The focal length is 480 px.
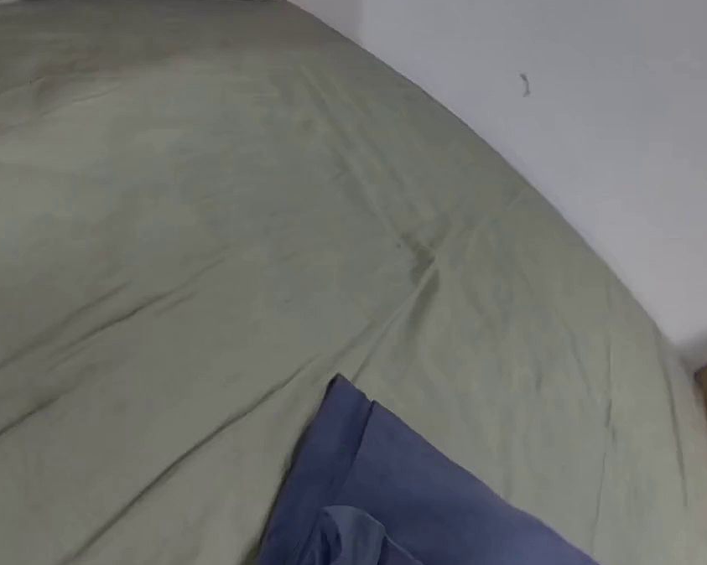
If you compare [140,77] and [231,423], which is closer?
[231,423]

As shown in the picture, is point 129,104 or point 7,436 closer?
point 7,436

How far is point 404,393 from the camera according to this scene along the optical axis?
0.308 meters

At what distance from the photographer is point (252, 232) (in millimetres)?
331

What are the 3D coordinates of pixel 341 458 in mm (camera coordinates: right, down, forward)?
(-6, 89, 232)

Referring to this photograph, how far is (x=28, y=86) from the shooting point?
0.308m

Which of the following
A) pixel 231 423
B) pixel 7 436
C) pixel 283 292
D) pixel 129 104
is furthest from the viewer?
pixel 129 104

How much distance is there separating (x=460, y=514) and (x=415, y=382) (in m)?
0.103

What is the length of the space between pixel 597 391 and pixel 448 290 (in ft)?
0.843

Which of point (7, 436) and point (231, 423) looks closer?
point (7, 436)

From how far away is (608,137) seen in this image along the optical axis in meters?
1.007

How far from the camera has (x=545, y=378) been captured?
454mm

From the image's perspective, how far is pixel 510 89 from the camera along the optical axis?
3.378 ft

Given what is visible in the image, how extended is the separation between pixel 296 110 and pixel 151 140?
229 mm

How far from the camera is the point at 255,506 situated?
19.1 centimetres

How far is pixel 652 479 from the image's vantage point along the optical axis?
48.7 centimetres

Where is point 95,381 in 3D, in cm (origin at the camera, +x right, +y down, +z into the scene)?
(-11.5, 3.9, 18.9)

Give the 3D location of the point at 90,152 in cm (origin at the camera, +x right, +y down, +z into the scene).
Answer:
(-17.7, -9.8, 29.6)

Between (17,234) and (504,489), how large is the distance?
347 mm

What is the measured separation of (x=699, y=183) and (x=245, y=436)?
4.004 feet

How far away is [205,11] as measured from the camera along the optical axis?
25.69 inches

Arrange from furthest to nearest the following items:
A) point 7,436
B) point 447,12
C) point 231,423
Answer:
point 447,12 > point 231,423 > point 7,436

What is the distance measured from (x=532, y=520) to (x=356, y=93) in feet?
2.125
